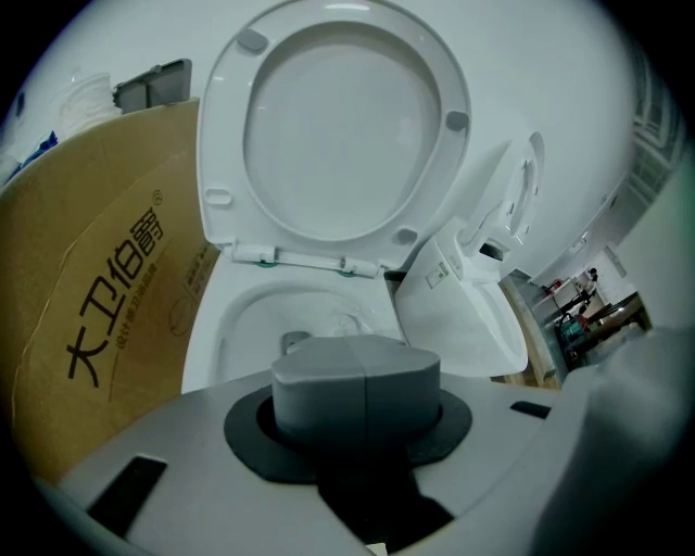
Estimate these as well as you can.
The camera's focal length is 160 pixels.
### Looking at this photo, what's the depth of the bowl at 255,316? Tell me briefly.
Its depth is about 311 millimetres.

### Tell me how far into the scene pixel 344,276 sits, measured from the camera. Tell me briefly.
I'd say 342 millimetres.

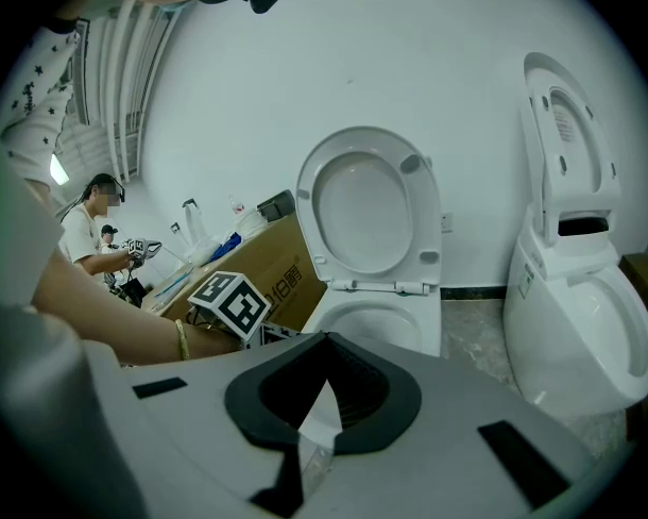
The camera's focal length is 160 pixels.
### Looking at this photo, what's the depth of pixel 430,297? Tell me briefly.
Its depth is about 371 millimetres.

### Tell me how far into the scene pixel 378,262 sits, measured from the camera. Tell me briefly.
I'd say 405 millimetres.

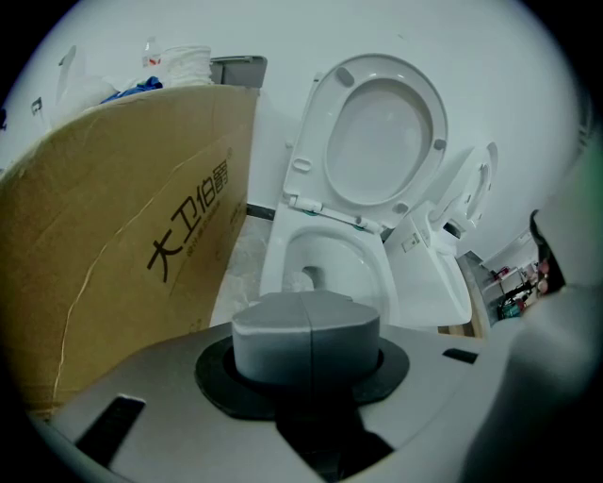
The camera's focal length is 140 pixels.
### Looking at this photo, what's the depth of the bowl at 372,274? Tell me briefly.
Its depth is about 402 millimetres.

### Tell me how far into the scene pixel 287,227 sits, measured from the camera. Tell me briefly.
I'd say 348 millimetres.

